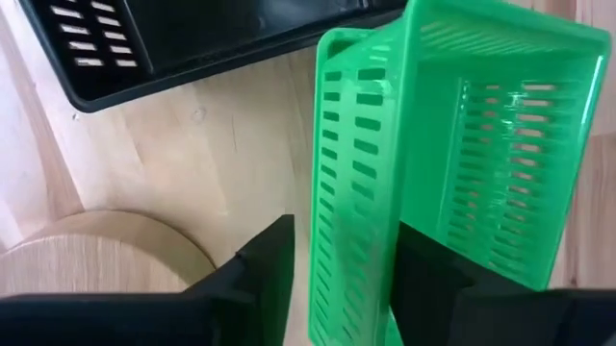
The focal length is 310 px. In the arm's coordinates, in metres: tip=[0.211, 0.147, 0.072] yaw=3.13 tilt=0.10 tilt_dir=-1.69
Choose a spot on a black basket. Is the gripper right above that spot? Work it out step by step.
Black basket: pixel (129, 48)
Where the gripper would land: (338, 229)
Offset right in the picture ≈ -0.108 m
Offset up in the picture ≈ 0.071 m
Picture right, in the arm's axes = (cos(yaw), sin(yaw)) = (cos(3.13), sin(3.13)) = (-1.000, 0.012)
Picture up, in the arm's axes = (-sin(yaw), cos(yaw)) = (-0.012, -1.000)
Move = offset right × picture right + offset up × picture up = -0.108 × (-1.000, 0.012) + 0.071 × (-0.012, -1.000) = (0.107, -0.072) m
Goal = tip + move = (0.211, 0.147) + (0.107, -0.072) = (0.318, 0.075) m
Length of the move = √(0.107² + (-0.072)²) = 0.129 m
Lined up (within 0.02 m)? 0.129 ≥ 0.02, so no
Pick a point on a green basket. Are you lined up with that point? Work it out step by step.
Green basket: pixel (458, 89)
Where the gripper would land: (338, 229)
Offset right in the picture ≈ 0.066 m
Offset up in the picture ≈ 0.049 m
Picture right, in the arm's axes = (cos(yaw), sin(yaw)) = (cos(3.13), sin(3.13)) = (-1.000, 0.012)
Picture up, in the arm's axes = (-sin(yaw), cos(yaw)) = (-0.012, -1.000)
Move = offset right × picture right + offset up × picture up = 0.066 × (-1.000, 0.012) + 0.049 × (-0.012, -1.000) = (-0.067, -0.048) m
Goal = tip + move = (0.211, 0.147) + (-0.067, -0.048) = (0.144, 0.099) m
Length of the move = √((-0.067)² + (-0.048)²) = 0.082 m
Lined up (within 0.02 m)? 0.082 ≥ 0.02, so no
